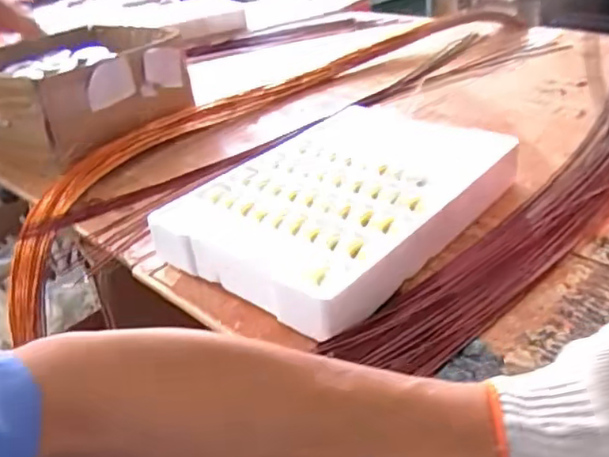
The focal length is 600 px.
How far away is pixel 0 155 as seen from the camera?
1095 millimetres

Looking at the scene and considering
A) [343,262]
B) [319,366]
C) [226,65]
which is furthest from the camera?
[226,65]

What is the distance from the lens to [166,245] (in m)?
0.72

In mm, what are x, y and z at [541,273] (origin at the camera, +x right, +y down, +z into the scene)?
(258, 49, 648)

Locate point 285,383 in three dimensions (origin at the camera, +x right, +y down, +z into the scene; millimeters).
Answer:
(-10, 83, 318)

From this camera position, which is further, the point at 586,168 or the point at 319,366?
the point at 586,168

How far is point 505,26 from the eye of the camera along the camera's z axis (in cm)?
146.7

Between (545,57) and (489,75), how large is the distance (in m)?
0.14

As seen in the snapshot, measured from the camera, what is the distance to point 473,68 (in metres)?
1.27

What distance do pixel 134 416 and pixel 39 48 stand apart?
1.22m

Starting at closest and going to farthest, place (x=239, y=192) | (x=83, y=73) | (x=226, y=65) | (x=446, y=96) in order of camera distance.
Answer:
1. (x=239, y=192)
2. (x=83, y=73)
3. (x=446, y=96)
4. (x=226, y=65)

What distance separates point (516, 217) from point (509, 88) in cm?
49.5

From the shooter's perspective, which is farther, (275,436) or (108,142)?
(108,142)

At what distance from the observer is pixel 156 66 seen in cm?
106.0

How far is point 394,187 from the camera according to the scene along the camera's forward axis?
2.395 feet

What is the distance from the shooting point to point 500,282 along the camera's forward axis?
0.64 metres

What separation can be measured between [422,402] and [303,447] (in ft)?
0.22

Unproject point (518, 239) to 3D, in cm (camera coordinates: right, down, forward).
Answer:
(25.4, 1.4, 70.7)

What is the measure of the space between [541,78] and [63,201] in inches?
36.04

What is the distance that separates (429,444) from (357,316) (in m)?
0.29

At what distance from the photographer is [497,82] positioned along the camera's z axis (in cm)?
117.7

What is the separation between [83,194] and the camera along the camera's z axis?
3.069 feet

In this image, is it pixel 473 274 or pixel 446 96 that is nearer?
pixel 473 274
